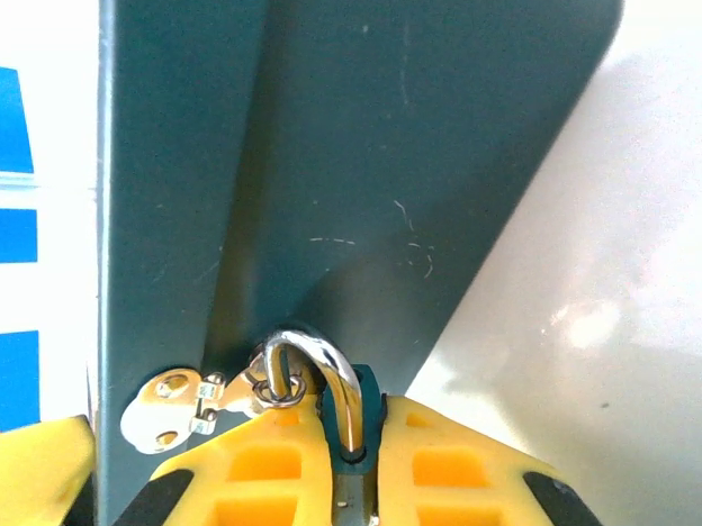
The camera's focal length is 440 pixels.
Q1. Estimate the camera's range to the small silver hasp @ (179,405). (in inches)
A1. 3.3 in

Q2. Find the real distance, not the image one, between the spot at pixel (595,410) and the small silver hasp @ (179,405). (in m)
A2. 0.076 m

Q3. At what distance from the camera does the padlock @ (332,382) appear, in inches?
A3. 2.9 in

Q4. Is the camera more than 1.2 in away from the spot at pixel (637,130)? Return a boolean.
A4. True

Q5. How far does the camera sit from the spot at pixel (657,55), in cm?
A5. 6.7 cm

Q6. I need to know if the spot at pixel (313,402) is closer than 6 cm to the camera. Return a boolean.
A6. False

